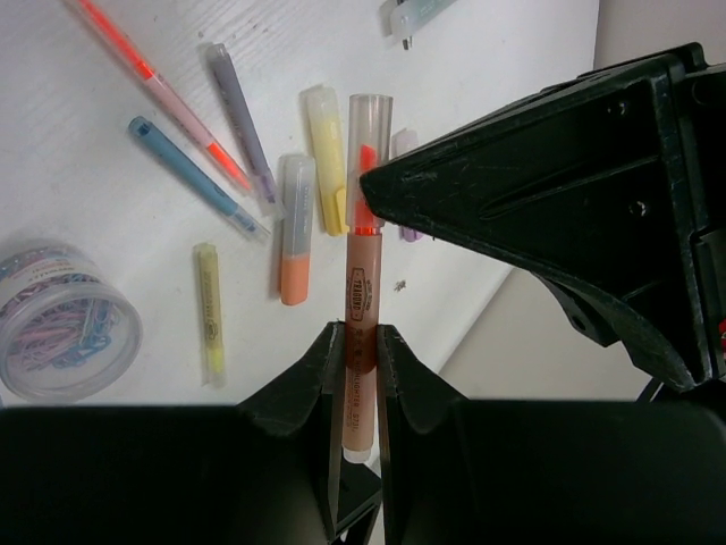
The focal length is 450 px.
[request] Suppose the photo fades out column by column, beginning on the right. Is the thin yellow pen seen at (208, 261) gone before the middle of the picture?
[reply] No.
[request] If this photo were flipped left-to-right, would the orange highlighter seen at (298, 167) be to the right or left of the blue pen seen at (142, 127)?
[reply] Left.
[request] For a person standing opposite the camera and facing it, which side of the orange highlighter seen at (298, 167) is the blue pen seen at (142, 127) on from their point of view, right or left?
[reply] Right.
[request] Suppose the image is cut down the middle and the two halves trade places. Would the thin yellow pen seen at (208, 261) then sit in the right-hand half?
[reply] Yes.
